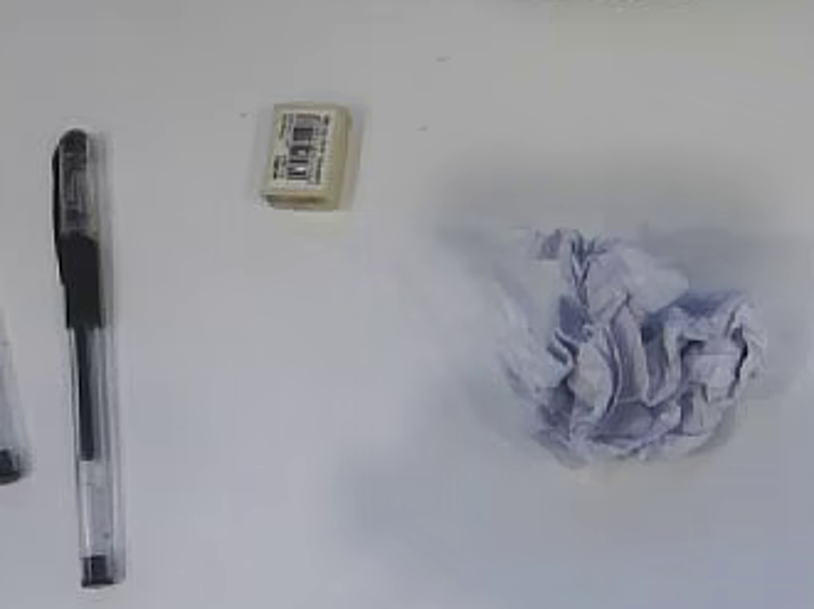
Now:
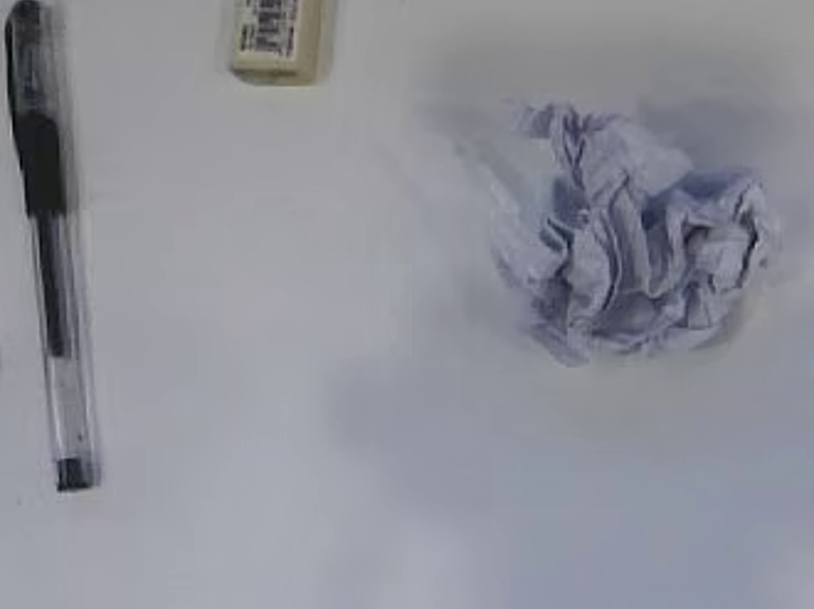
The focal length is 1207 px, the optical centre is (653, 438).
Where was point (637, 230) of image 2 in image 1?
[637, 344]
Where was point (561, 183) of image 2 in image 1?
[566, 301]
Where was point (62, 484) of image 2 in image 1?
[87, 580]
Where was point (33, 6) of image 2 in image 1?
[80, 136]
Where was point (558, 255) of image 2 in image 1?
[564, 366]
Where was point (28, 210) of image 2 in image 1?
[67, 324]
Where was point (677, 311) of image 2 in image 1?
[672, 419]
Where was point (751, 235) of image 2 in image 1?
[741, 349]
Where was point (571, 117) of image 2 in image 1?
[577, 241]
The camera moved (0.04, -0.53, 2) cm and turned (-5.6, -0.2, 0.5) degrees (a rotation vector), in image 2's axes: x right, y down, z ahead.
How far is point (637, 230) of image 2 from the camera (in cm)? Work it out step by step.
Same point in image 1: (637, 344)
Lens distortion: small
Without the rotation = (637, 344) rotated by (5.6, 0.2, -0.5) degrees = (640, 224)
Disparity in y = 224 - 230 = -6 px, too small to triangulate
Depth by eye: about 29.2 cm
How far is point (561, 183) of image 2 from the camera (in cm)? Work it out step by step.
Same point in image 1: (566, 301)
Lens distortion: small
Without the rotation = (566, 301) rotated by (5.6, 0.2, -0.5) degrees = (567, 181)
Disparity in x = 567 - 561 = 6 px, too small to triangulate
Depth by eye: about 31.0 cm
